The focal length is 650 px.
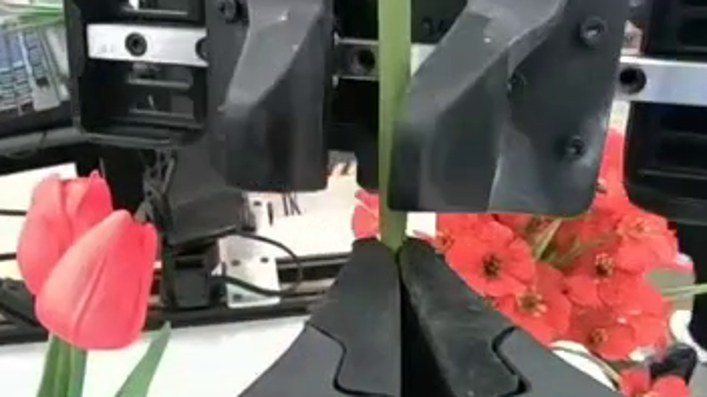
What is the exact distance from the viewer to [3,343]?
0.591 metres

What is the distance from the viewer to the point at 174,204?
0.538m

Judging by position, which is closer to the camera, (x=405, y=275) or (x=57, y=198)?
(x=405, y=275)

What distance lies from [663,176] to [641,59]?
0.092 feet

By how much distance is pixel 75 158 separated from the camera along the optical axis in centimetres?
84.3

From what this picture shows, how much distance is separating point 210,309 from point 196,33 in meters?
0.503

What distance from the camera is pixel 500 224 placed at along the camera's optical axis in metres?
0.282

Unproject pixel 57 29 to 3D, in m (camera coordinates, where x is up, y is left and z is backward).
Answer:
(0.252, 0.442, -0.937)

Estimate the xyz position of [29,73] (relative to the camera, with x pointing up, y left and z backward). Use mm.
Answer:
(177, 460, -892)

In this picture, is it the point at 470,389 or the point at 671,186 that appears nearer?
the point at 470,389

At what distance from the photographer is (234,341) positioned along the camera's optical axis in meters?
0.613

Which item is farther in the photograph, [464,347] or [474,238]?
[474,238]

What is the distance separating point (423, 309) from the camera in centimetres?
8.1

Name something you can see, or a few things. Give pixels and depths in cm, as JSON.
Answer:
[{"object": "bushy red spray", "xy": [562, 248], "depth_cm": 28.9}]

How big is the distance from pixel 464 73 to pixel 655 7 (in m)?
0.056

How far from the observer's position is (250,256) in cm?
69.2

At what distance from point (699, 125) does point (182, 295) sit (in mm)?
545

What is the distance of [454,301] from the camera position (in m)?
0.082
